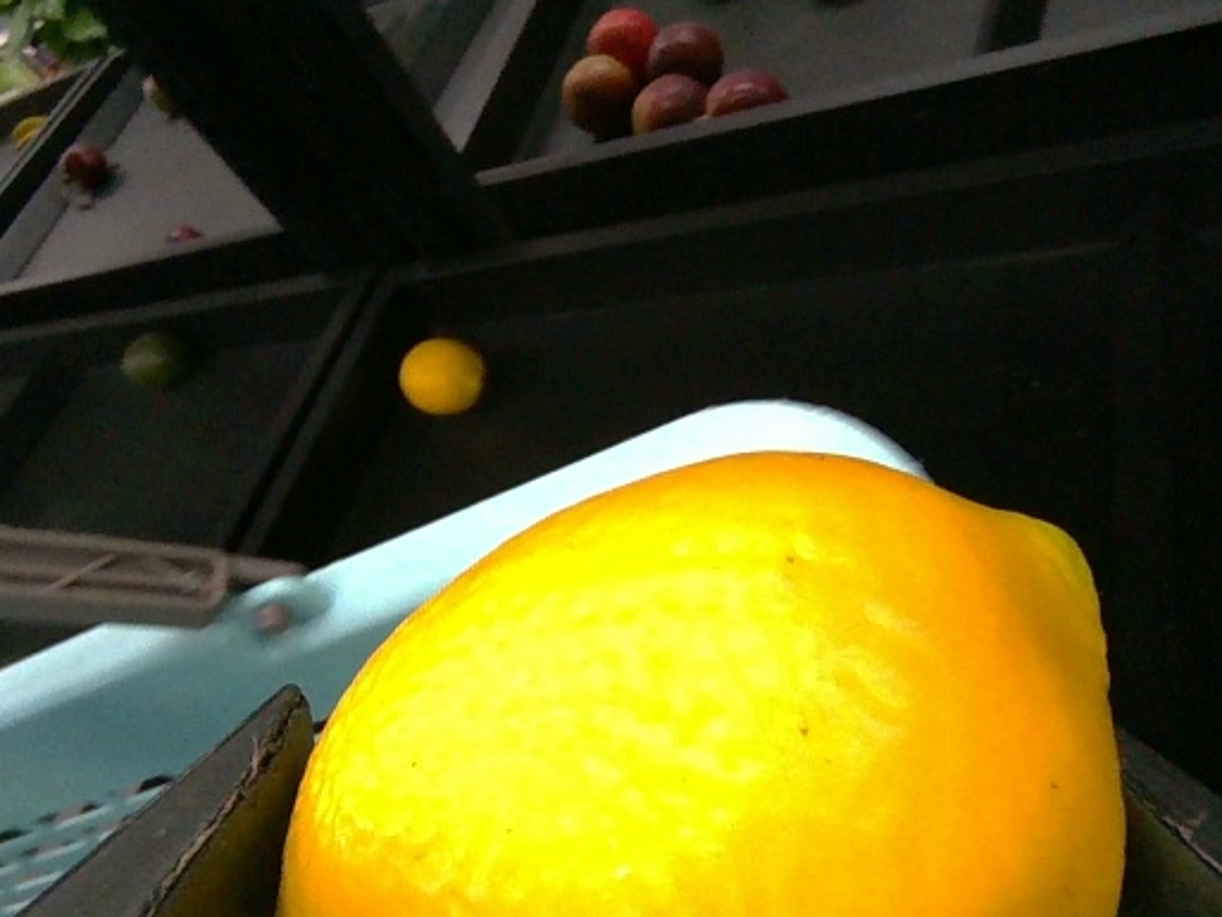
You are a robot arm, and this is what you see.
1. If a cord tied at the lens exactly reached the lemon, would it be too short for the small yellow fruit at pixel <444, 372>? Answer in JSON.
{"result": "yes"}
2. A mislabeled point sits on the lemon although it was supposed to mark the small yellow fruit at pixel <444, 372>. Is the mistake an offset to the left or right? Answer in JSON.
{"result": "right"}
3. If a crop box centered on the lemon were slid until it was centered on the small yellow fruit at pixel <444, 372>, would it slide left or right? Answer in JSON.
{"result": "left"}
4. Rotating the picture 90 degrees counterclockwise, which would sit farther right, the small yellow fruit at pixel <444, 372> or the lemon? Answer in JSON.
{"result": "the lemon"}
